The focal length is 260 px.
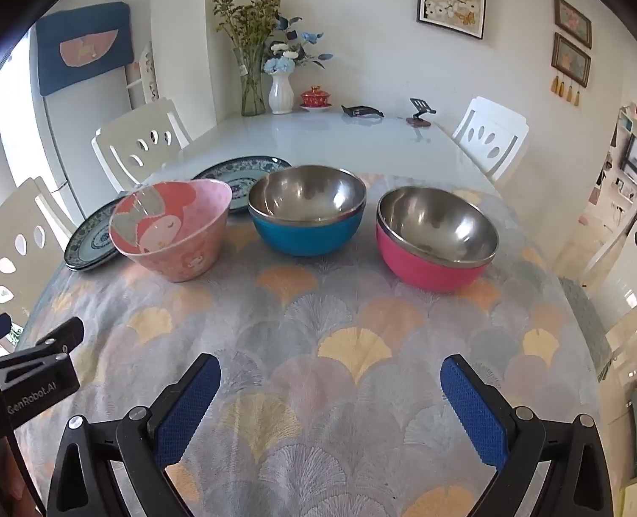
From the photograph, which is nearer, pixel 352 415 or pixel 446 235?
pixel 352 415

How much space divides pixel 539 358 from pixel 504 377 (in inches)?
2.16

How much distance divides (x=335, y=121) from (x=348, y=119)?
0.06 metres

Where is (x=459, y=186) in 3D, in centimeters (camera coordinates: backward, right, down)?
(-40.6, 24.9, -13.4)

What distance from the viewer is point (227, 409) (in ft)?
0.52

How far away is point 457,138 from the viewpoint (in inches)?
30.03

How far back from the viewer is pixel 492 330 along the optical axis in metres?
0.20

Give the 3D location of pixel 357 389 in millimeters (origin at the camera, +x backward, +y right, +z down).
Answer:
(-172, 29, 95)

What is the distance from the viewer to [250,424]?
15.2cm

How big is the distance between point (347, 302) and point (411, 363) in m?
0.08

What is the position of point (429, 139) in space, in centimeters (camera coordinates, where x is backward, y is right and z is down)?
(-65.4, 31.7, -35.3)

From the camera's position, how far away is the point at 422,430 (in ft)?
0.47

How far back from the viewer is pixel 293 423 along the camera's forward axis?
0.505 ft

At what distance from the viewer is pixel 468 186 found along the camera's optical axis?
0.42 metres

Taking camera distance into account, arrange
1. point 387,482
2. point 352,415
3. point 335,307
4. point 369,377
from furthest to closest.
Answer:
point 335,307
point 369,377
point 352,415
point 387,482

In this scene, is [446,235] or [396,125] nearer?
[446,235]

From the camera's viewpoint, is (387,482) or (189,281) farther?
(189,281)

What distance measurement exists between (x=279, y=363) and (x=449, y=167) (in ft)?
1.67

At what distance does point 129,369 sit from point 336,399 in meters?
0.19

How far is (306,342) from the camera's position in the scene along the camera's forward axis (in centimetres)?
20.2

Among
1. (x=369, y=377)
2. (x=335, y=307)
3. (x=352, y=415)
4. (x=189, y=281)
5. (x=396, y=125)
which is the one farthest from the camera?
(x=396, y=125)

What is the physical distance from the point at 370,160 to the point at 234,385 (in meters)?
0.45

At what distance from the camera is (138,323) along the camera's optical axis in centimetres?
21.3
